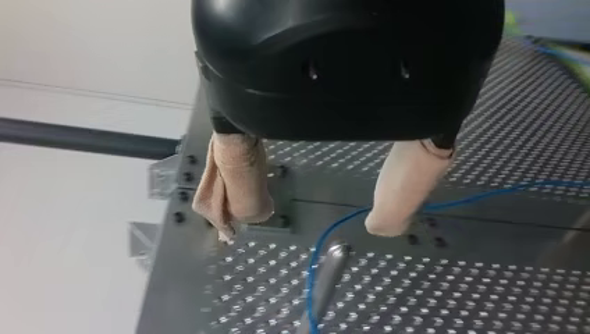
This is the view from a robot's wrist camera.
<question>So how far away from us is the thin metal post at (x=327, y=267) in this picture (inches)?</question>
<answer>8.4 in</answer>
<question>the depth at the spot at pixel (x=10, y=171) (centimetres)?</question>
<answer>133.0 cm</answer>
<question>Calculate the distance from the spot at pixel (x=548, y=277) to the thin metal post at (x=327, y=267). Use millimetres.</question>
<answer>350 mm</answer>
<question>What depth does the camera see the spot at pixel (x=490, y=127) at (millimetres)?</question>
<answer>685 mm</answer>
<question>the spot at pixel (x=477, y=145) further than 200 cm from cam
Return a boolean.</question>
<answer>False</answer>
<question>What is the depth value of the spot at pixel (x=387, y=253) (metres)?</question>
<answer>0.430 m</answer>
